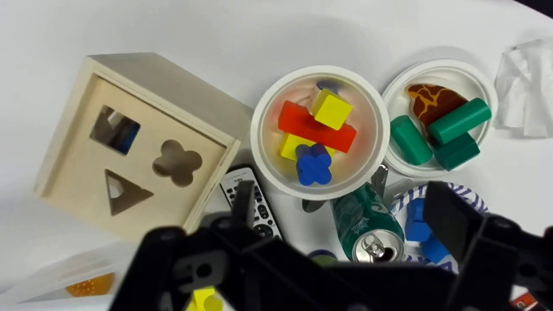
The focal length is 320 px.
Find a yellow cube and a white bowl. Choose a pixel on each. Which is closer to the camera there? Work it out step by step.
Yellow cube: at (331, 108), depth: about 32.8 cm
White bowl: at (354, 166), depth: about 37.9 cm
Compare the depths: 32.8 < 37.9
Closer: yellow cube
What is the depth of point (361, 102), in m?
0.36
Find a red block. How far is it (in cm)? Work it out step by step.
Location: (298, 123)
Edge pixels: (280, 113), (352, 141)
Size in pixels = sqrt((352 - 280)^2 + (141 - 113)^2) = 77 px
True size: about 9.1 cm
Depth = focal length * true size / size in pixels = 320 * 9.1 / 77 = 37.8 cm
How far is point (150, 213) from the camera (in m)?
0.30
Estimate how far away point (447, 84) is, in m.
0.39
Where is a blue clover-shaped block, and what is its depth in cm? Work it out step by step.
Location: (313, 163)
Edge pixels: (296, 165), (330, 164)
Size in pixels = sqrt((330 - 296)^2 + (165 - 164)^2) = 34 px
True size: about 3.7 cm
Depth = focal length * true size / size in pixels = 320 * 3.7 / 34 = 34.8 cm
